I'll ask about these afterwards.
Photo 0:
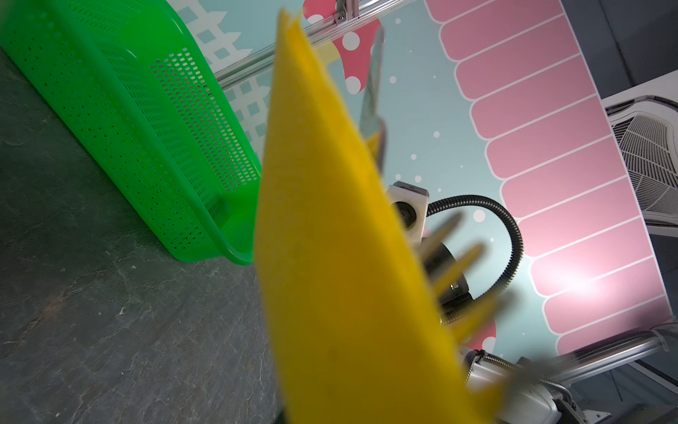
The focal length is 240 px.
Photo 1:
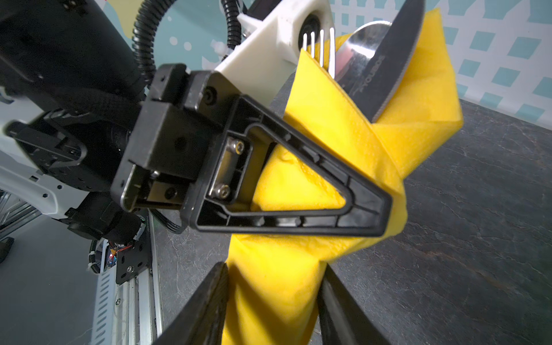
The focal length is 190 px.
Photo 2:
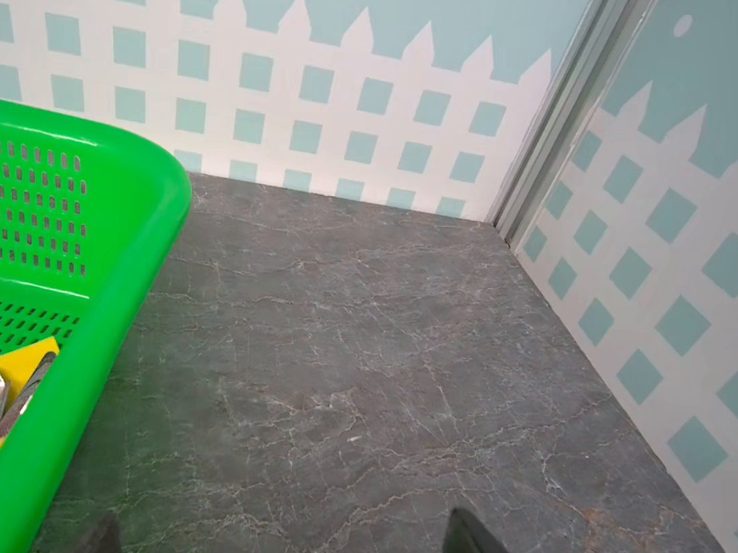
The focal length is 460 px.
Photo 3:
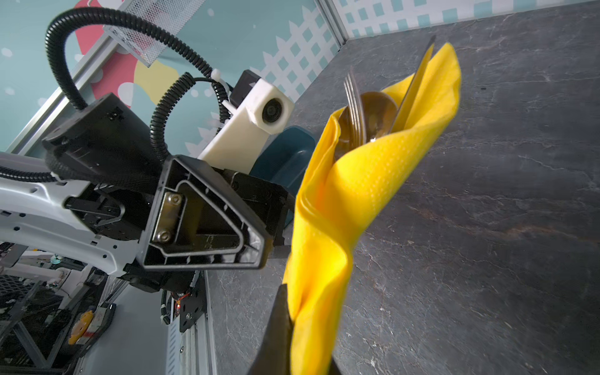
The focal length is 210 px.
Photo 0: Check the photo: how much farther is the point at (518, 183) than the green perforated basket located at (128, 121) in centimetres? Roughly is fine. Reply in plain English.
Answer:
Roughly 38 centimeters farther from the camera.
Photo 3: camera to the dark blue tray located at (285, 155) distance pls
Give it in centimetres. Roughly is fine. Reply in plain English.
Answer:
That's 49 centimeters.
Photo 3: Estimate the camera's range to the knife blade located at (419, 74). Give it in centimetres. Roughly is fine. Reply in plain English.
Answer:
10 centimeters from the camera.
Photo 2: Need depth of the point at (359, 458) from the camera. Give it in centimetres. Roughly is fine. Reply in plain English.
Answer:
The camera is 24 centimeters from the point at (359, 458).
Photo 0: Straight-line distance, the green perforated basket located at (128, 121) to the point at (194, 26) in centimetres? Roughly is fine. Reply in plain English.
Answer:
It's about 37 centimeters.
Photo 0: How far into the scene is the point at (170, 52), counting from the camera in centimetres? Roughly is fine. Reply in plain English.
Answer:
40 centimeters or so.
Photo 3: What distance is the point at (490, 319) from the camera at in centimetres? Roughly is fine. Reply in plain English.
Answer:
Maybe 18 centimeters.
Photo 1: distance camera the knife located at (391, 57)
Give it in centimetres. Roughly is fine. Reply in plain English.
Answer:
Depth: 9 centimeters.
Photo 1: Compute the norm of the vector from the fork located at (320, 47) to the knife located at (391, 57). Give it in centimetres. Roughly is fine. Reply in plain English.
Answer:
~3 centimeters
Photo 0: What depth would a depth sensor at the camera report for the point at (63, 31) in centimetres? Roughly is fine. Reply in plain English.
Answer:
It's roughly 20 centimeters from the lens.
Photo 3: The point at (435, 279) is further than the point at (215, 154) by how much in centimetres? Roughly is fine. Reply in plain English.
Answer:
My estimate is 5 centimeters.
